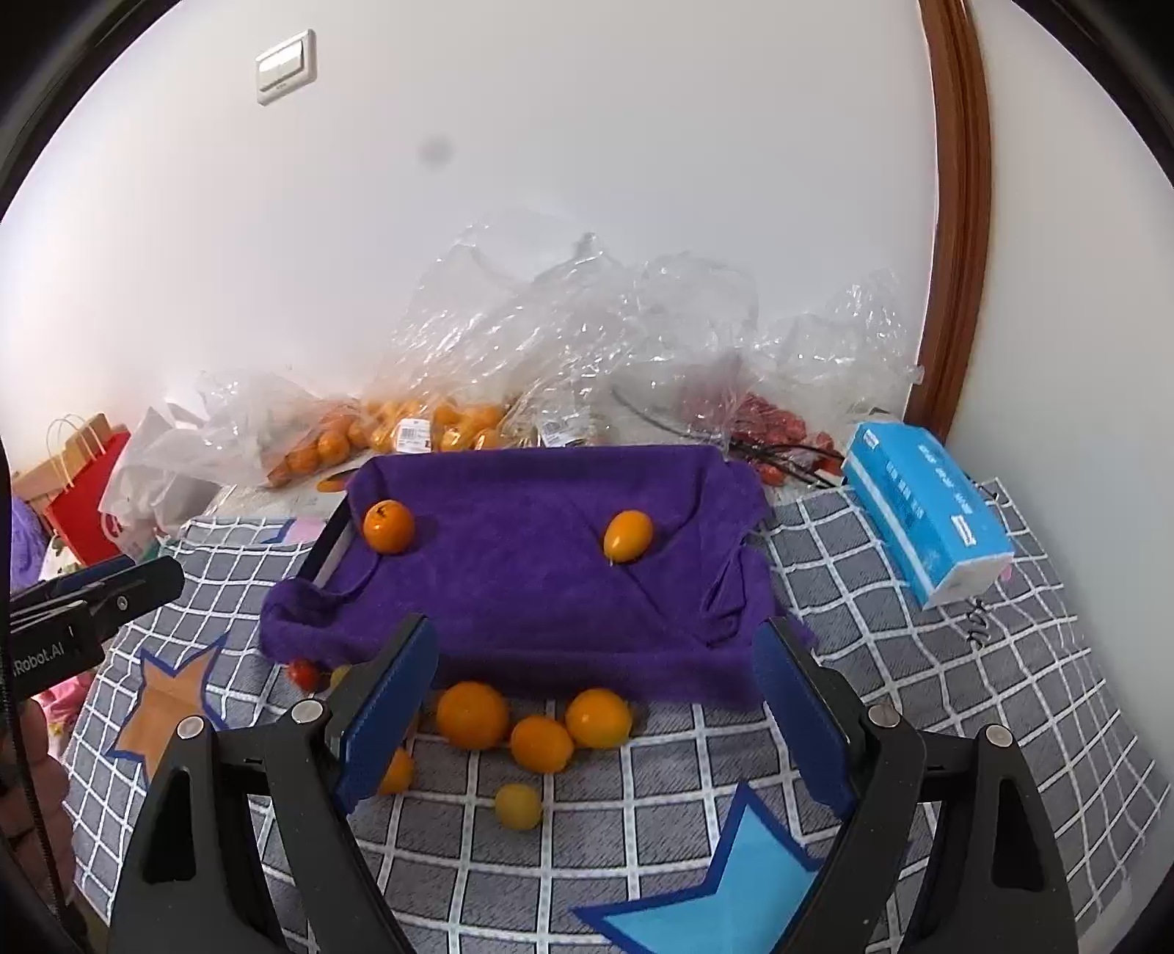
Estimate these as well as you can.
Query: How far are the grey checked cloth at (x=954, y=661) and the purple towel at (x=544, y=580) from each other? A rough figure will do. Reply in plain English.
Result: That's roughly 29 centimetres.
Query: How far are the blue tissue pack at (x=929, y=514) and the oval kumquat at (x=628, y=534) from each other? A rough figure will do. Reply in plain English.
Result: That's roughly 22 centimetres.
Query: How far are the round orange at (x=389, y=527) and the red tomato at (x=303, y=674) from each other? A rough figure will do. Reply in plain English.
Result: That's roughly 13 centimetres.
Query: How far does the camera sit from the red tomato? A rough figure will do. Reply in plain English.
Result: Its depth is about 24 centimetres.
